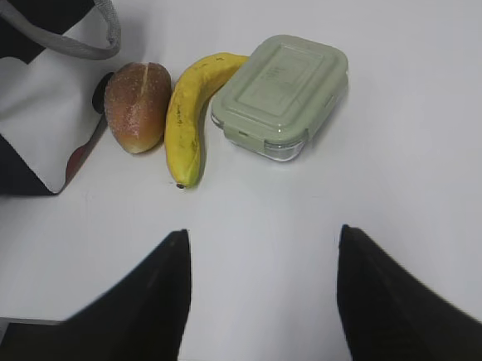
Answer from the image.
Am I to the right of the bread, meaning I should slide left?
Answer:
Yep.
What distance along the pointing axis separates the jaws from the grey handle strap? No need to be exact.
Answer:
29 centimeters.
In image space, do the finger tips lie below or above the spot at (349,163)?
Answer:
Below.
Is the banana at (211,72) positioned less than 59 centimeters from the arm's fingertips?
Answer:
Yep.
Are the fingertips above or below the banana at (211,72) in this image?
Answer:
Below.
